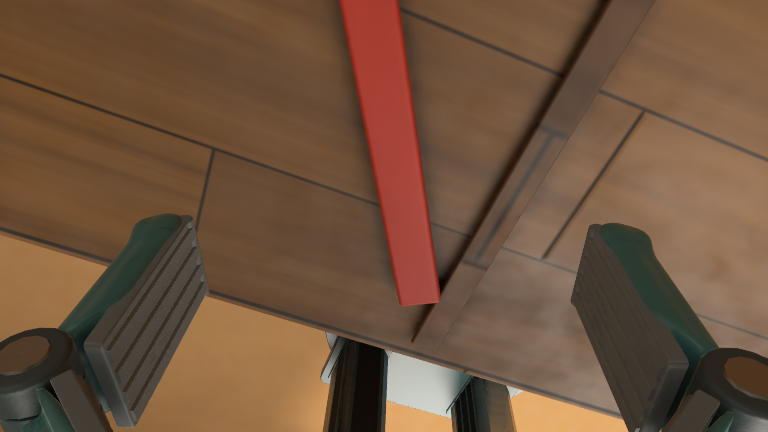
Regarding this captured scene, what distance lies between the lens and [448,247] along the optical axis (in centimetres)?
24.5

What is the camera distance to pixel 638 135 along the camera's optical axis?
212 millimetres

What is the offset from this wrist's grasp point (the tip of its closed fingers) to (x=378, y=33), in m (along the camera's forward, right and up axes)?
(0.049, -0.003, 0.074)

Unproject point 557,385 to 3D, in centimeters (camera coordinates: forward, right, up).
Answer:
(29.3, 9.6, -9.4)

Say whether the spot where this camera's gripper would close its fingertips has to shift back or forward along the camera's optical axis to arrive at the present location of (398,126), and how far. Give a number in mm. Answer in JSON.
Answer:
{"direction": "forward", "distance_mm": 67}

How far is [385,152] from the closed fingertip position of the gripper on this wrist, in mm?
82

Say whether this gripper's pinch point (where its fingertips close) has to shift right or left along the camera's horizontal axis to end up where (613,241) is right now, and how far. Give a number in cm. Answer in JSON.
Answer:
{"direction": "right", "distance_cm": 5.1}

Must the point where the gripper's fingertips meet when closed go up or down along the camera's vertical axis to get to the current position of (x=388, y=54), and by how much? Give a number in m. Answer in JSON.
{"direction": "up", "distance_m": 0.068}

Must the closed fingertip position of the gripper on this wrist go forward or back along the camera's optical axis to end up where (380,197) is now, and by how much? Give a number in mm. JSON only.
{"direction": "forward", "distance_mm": 85}

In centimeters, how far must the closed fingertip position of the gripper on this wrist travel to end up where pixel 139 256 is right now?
5.8

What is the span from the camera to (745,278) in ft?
0.81

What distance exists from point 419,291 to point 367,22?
12.3 centimetres

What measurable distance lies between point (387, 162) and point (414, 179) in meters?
0.01

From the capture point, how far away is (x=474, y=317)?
26.8 centimetres

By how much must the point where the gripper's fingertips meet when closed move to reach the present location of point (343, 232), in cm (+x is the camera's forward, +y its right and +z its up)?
(10.7, -2.0, 0.3)

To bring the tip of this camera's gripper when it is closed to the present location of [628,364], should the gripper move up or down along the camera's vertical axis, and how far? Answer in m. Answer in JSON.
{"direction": "down", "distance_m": 0.019}

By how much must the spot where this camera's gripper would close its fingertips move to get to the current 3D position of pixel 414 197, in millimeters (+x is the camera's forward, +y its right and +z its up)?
(84, 12, 18)

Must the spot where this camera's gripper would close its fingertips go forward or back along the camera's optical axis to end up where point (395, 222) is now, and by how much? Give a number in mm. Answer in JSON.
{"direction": "forward", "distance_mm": 91}

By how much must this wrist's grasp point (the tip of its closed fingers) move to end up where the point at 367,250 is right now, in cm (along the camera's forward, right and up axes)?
(11.2, -0.9, -0.6)
